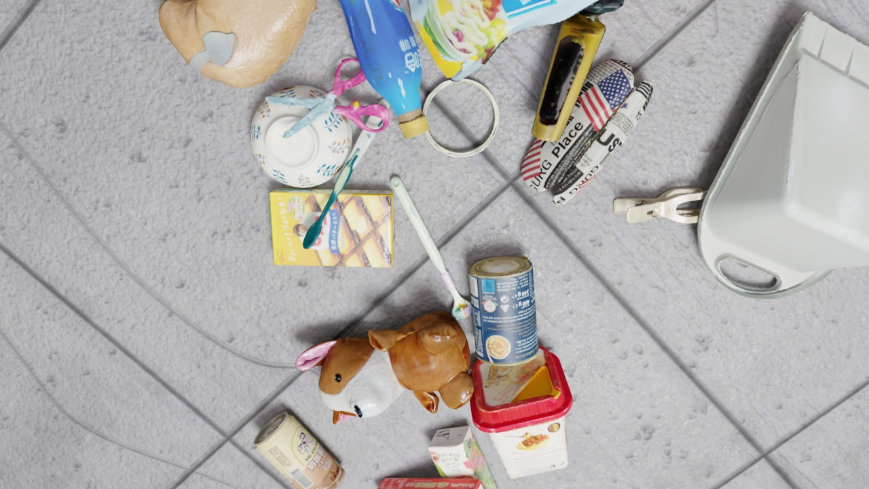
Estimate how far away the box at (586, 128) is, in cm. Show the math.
Edge pixels: (633, 71), (536, 191)
Physical span ≈ 16.8 cm
Apparent span = √((633 - 536)² + (191 - 71)²) = 154 px
Focal length ≈ 620 px
Distance from the camera = focal length · physical span / apparent span = 620 · 16.8 / 154 = 67.6 cm
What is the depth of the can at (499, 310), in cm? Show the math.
Edge pixels: (499, 256), (507, 365)
Physical span ≈ 12.7 cm
Apparent span = √((507 - 499)² + (365 - 256)²) = 109 px
Distance from the camera = focal length · physical span / apparent span = 620 · 12.7 / 109 = 72.2 cm
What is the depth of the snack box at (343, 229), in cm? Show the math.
Edge pixels: (270, 226), (394, 229)
Physical span ≈ 14.3 cm
Apparent span = √((394 - 270)² + (229 - 226)²) = 124 px
Distance from the camera = focal length · physical span / apparent span = 620 · 14.3 / 124 = 71.5 cm
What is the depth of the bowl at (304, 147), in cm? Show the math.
Edge pixels: (302, 85), (302, 188)
Physical span ≈ 11.3 cm
Apparent span = 188 - 85 = 103 px
Distance from the camera = focal length · physical span / apparent span = 620 · 11.3 / 103 = 68.0 cm
